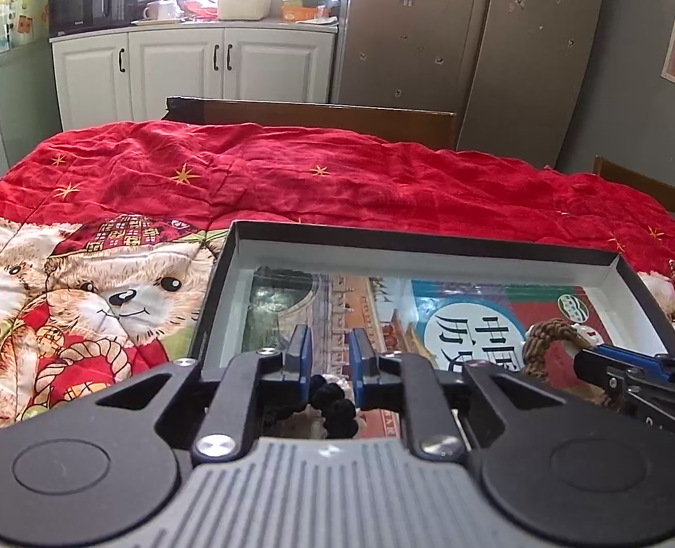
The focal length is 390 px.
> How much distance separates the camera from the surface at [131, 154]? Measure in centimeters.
It's about 35.3 centimetres away.
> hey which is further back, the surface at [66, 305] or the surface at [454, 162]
It's the surface at [454, 162].
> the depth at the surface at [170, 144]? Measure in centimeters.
The depth is 37.0 centimetres.
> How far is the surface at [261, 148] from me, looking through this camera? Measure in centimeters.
Looks like 40.0 centimetres.
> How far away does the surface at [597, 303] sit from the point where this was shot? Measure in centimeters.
The surface at [597, 303] sits about 26.7 centimetres away.
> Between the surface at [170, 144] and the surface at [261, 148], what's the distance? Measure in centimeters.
The distance is about 10.2 centimetres.
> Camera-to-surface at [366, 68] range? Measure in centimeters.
I'd say 111.8 centimetres.
